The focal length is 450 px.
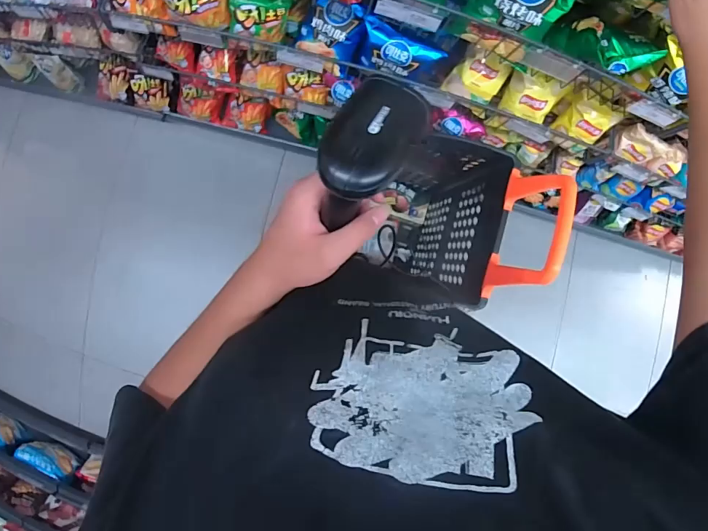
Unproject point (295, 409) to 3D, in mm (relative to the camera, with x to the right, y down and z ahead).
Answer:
(-42, 97, 292)

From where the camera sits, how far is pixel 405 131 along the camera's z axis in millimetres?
323

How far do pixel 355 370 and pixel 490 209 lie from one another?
80.7cm

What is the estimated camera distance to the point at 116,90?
1.192m

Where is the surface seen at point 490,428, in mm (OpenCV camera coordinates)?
(90, 115, 287)

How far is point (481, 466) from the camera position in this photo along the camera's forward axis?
254 mm

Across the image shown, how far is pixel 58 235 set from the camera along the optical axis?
139.4 cm

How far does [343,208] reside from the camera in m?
0.370

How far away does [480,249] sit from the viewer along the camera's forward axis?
1.034m

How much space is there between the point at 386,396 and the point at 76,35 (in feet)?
3.967

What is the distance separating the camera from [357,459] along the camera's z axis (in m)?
0.254

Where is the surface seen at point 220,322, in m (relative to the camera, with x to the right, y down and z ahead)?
(-0.124, 0.054, 0.400)

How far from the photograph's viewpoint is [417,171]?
1383mm

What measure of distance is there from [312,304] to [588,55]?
53.4 cm

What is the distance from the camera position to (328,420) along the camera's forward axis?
0.282 m

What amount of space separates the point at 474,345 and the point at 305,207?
0.196 m
